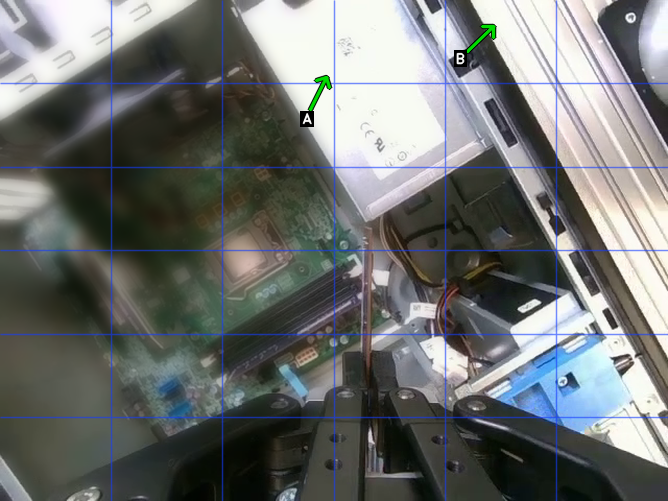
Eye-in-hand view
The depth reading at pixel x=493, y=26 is 20.2 cm.
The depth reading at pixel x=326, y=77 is 21.9 cm.
